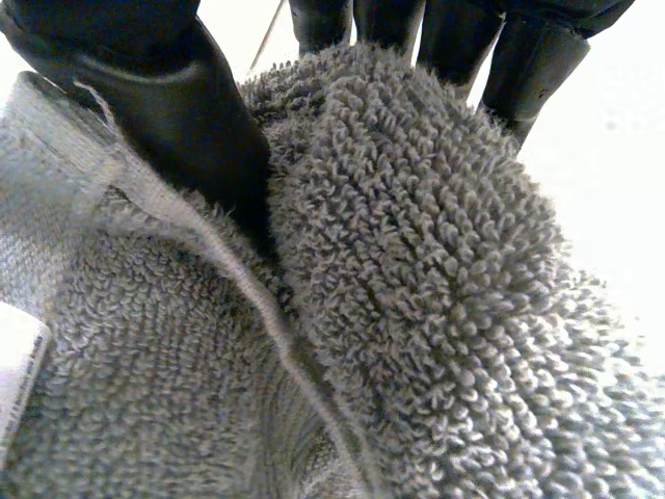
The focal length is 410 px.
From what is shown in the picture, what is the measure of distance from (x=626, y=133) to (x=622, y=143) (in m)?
0.013

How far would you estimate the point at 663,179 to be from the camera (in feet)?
1.613

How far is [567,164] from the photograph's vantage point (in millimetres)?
547

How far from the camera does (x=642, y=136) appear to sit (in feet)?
1.655

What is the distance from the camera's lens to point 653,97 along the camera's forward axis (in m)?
0.500

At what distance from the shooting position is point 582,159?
0.538 m

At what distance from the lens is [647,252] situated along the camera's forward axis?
497 millimetres

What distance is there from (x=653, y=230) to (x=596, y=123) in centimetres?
15.3

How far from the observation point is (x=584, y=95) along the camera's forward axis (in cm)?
54.0

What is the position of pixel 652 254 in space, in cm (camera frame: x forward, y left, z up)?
(49.5, -39.5, -1.0)

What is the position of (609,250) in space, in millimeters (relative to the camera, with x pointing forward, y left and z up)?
(519, -359, -5)

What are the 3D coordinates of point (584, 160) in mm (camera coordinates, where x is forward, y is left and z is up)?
(537, -338, 113)

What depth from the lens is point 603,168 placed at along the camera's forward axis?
525 millimetres

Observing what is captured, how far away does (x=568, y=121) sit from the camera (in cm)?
54.9
